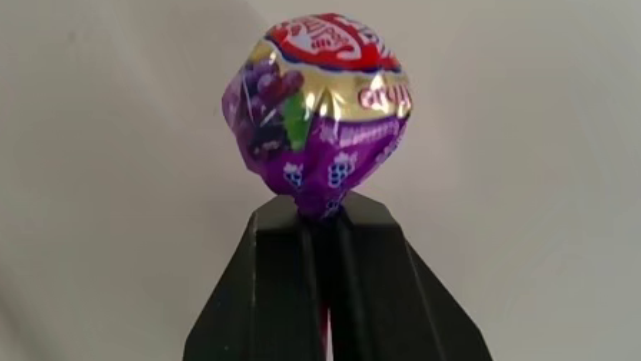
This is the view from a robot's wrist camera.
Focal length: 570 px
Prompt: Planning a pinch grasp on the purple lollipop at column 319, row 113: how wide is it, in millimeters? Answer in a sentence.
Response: From the image, the width of the purple lollipop at column 319, row 113 is estimated at 28 mm.

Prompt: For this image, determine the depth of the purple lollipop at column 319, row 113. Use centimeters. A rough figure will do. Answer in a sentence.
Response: The purple lollipop at column 319, row 113 sits 8 cm from the camera.

